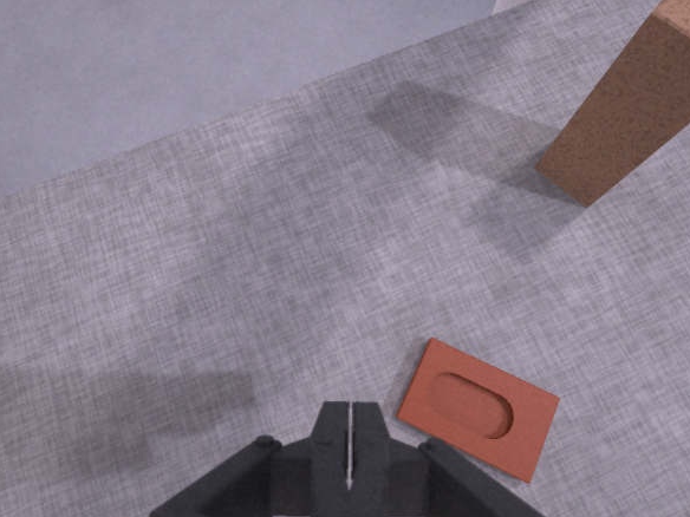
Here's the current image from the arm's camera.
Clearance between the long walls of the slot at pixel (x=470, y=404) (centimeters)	2.0
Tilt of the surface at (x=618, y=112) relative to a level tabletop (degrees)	90
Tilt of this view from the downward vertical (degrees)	16
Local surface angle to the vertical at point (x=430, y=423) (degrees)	90
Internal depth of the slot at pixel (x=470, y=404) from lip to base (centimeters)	0.5
